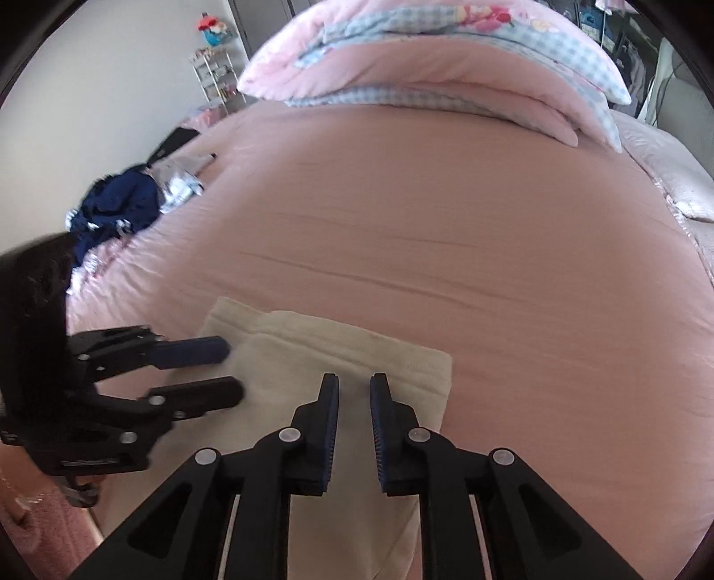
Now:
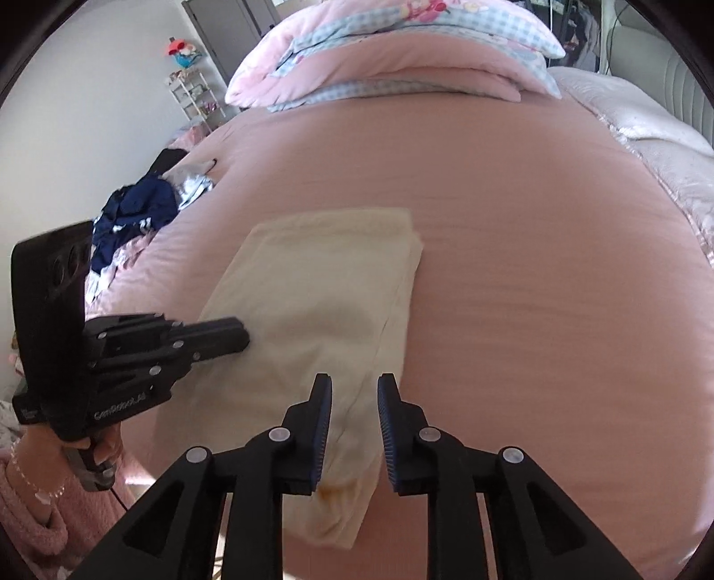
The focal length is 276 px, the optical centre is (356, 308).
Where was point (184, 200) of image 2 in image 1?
[168, 201]
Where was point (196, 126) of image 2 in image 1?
[213, 108]
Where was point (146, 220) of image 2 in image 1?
[124, 220]
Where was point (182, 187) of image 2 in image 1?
[167, 186]
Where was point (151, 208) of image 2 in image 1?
[129, 208]
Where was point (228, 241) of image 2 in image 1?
[197, 285]
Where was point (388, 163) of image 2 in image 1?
[421, 211]
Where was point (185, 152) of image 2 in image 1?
[197, 134]
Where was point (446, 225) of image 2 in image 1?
[495, 348]
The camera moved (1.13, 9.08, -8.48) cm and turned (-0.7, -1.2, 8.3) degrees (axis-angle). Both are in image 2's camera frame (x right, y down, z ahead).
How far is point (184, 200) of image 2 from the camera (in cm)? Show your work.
Match in image 1: (168, 201)
Lens distortion: too large to triangulate
Depth: about 50.1 cm
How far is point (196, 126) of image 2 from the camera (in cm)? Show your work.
Match in image 1: (213, 108)
Lens distortion: too large to triangulate
Depth: about 163.6 cm
